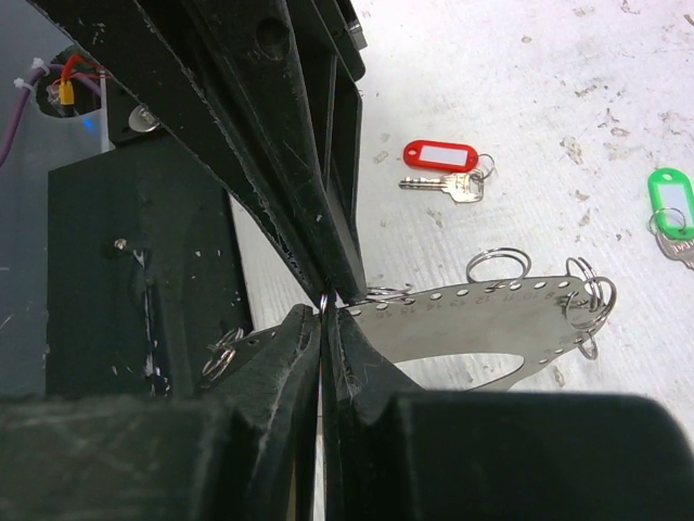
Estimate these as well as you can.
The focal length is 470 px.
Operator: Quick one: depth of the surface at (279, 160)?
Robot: roughly 125 mm
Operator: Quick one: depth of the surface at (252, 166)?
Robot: roughly 126 mm
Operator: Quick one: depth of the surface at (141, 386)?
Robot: roughly 279 mm
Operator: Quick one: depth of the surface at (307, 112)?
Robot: roughly 122 mm
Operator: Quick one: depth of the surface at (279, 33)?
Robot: roughly 112 mm
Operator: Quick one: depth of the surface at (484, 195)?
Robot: roughly 302 mm
